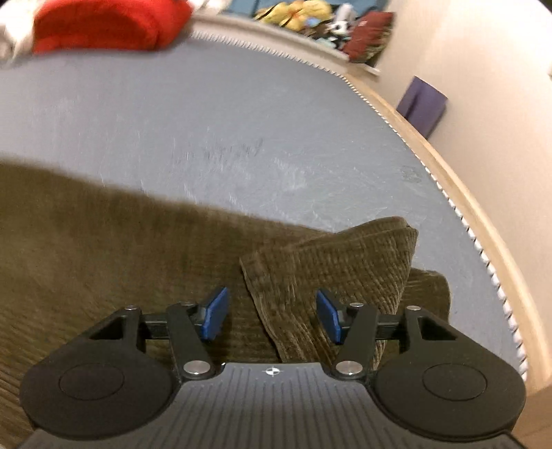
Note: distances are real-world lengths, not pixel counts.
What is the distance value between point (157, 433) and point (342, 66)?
1478mm

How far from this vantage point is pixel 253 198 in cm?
28.4

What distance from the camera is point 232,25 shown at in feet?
3.100

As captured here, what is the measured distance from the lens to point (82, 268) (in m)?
0.148

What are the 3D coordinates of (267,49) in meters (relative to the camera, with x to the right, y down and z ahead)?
(-0.032, -0.908, 1.059)

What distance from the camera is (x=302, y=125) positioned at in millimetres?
483

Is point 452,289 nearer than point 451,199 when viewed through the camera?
Yes

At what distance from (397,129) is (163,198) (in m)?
0.797

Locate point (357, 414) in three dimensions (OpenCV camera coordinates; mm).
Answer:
(17, 38, 43)

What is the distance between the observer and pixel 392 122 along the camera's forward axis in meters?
0.784

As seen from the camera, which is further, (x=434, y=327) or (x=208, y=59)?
(x=208, y=59)

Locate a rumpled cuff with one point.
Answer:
(341, 266)

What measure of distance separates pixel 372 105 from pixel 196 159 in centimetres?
89.1

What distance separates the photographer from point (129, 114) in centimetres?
32.3

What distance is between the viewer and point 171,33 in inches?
25.69

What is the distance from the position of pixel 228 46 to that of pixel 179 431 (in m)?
1.240

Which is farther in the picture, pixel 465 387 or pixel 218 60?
pixel 218 60

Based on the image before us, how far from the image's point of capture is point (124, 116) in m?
0.317

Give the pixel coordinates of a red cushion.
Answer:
(104, 24)
